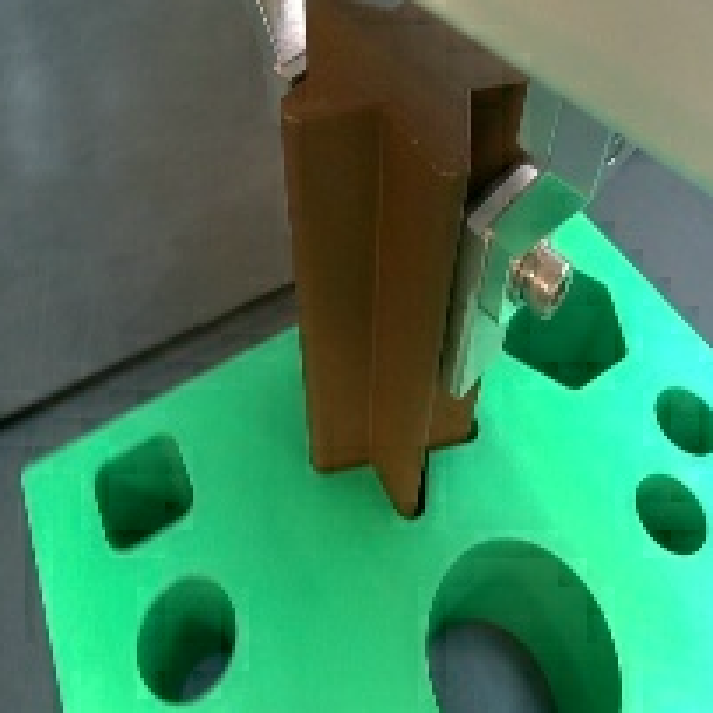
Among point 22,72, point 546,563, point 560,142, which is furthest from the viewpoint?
point 22,72

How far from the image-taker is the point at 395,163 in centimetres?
10.9

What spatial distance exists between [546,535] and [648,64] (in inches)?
4.93

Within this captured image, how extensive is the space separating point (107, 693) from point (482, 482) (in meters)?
0.12

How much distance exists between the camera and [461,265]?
0.11 m

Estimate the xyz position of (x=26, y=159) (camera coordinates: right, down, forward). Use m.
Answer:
(-0.139, -0.062, 0.232)

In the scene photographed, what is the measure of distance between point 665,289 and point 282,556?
24.0 centimetres

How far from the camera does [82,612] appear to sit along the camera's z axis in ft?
0.49

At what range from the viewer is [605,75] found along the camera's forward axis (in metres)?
0.07

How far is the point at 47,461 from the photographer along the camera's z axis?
0.17 m

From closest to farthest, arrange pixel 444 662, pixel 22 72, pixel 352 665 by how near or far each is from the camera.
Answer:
pixel 352 665
pixel 444 662
pixel 22 72

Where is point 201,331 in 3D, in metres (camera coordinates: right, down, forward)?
(-0.076, -0.009, 0.269)

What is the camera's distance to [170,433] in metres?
0.18

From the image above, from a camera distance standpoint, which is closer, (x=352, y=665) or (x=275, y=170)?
(x=352, y=665)

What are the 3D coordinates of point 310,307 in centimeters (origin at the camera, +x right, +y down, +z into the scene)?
(-1.1, -0.9, 13.1)

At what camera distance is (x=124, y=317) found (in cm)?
25.4

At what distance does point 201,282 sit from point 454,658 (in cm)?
17.1

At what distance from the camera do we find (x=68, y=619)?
148 mm

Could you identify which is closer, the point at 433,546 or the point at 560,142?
the point at 560,142

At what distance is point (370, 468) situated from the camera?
0.577 feet

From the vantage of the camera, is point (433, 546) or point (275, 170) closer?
point (433, 546)

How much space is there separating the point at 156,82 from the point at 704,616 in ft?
0.85

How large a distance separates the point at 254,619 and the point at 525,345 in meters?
0.16
